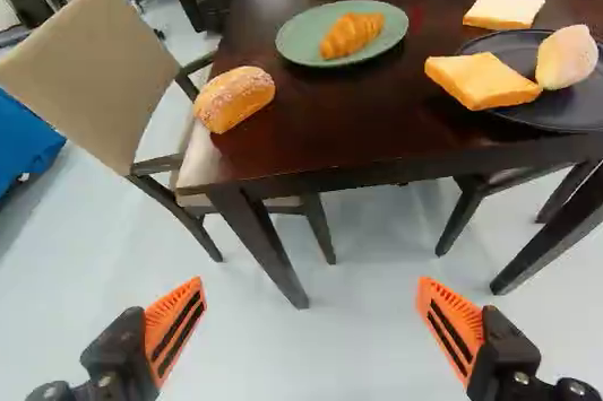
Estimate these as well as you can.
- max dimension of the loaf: 130 mm.
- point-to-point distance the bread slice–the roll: 98 mm.
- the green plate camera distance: 531 mm.
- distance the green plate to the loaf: 233 mm.
